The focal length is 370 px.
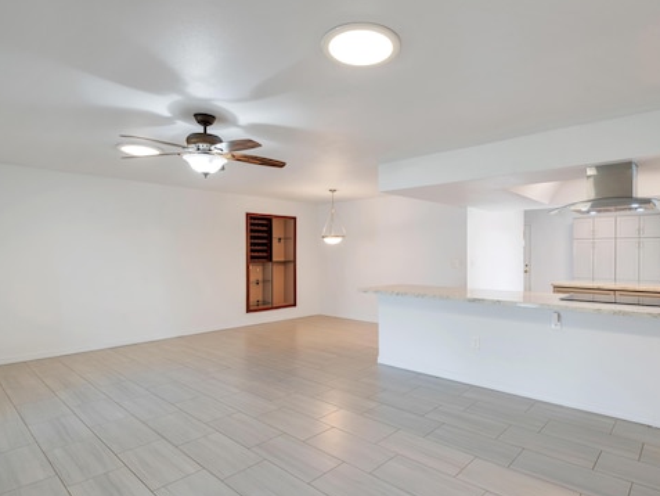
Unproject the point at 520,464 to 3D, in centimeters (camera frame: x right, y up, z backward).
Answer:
(117, -133, -214)

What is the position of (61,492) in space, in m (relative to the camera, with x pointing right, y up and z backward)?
(-1.46, -1.35, -2.20)

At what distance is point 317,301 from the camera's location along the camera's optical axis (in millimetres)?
8074

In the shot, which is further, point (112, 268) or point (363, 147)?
point (112, 268)

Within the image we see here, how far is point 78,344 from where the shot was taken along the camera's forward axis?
528cm

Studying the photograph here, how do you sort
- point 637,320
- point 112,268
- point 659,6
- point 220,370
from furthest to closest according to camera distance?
point 112,268 → point 220,370 → point 637,320 → point 659,6

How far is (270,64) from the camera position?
6.76ft

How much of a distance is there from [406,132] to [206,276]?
4563 mm

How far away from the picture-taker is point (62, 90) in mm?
2564

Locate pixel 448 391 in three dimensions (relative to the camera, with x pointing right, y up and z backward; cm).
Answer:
(114, -136, -340)

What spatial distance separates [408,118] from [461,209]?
3.27m

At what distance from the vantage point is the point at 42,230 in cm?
507

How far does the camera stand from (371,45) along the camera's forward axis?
1.80 metres

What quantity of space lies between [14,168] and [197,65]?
162 inches

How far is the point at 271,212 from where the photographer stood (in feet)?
24.1

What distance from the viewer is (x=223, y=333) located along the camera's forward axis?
250 inches

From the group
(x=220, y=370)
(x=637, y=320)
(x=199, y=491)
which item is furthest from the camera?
(x=220, y=370)

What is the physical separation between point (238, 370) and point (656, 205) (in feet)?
14.1

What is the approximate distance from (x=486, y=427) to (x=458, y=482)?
2.57 feet

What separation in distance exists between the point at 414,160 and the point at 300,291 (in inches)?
181

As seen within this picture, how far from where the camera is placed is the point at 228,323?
22.2 feet

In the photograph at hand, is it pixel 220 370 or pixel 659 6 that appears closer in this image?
pixel 659 6

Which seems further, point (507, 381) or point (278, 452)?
point (507, 381)
